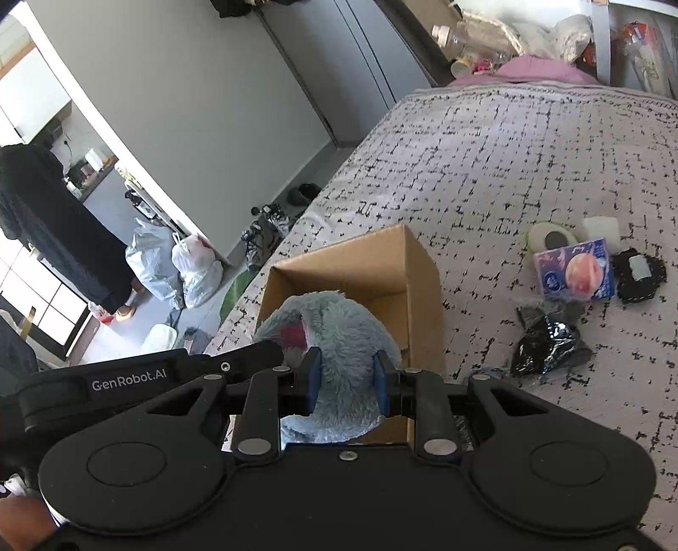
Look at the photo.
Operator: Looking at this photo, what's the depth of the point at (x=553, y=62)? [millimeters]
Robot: About 489 mm.
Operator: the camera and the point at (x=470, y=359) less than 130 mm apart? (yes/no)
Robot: No.
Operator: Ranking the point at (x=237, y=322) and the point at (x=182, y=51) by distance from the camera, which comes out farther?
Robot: The point at (x=182, y=51).
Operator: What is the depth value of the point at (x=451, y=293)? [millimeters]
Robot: About 315 mm.
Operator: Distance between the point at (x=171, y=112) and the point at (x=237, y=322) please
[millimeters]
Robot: About 1101 mm.
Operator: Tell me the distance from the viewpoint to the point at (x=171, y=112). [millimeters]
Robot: About 1011 mm.
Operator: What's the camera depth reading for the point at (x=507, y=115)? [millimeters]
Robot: About 448 mm.
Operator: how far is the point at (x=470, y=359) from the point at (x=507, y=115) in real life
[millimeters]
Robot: About 439 mm.
